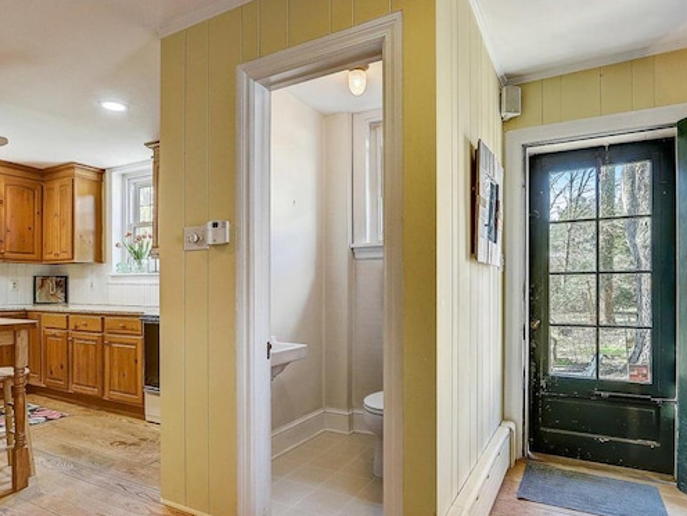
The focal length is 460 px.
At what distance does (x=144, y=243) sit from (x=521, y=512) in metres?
4.16

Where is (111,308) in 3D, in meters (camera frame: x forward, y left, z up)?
(4.37, 2.20, -0.48)

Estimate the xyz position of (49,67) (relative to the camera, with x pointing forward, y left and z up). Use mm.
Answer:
(2703, 1700, 1098)

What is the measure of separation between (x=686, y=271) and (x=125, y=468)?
3.38 m

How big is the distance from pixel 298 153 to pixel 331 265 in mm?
855

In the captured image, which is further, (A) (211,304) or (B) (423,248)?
(A) (211,304)

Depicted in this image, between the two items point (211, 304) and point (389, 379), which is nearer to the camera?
point (389, 379)

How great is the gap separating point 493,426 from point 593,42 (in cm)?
214

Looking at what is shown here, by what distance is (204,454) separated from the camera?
2.10m

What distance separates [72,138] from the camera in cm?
398

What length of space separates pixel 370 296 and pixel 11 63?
2.60 m

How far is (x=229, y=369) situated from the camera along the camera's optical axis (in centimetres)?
204

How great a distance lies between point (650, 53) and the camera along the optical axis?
250cm

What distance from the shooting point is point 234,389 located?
2.02 meters

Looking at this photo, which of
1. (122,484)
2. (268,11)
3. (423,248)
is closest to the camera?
(423,248)

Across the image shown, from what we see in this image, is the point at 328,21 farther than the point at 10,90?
No

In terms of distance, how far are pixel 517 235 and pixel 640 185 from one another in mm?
752

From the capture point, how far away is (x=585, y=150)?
2.85 meters

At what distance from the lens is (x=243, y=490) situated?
1.99 metres

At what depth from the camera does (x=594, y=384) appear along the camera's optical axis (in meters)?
2.77

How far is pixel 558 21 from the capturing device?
87.6 inches

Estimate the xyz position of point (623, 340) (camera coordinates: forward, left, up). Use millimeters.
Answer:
(2710, -1680, -495)

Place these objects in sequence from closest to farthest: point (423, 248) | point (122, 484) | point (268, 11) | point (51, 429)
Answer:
point (423, 248)
point (268, 11)
point (122, 484)
point (51, 429)
